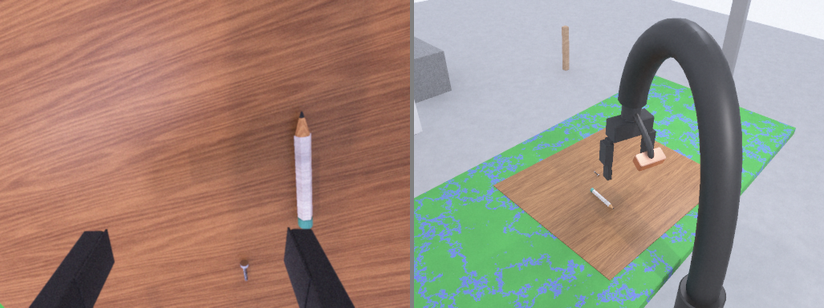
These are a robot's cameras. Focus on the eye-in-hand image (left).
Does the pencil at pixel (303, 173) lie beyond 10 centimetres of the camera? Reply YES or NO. YES
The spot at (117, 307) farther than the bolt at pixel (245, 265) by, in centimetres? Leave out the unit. 4.0
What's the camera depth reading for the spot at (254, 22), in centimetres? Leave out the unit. 13.4
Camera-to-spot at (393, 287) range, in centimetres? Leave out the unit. 21.2
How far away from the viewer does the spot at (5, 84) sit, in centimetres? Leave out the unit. 15.5
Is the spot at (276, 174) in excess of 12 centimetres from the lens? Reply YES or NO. YES
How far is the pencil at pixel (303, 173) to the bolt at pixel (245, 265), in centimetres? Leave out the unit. 9.5
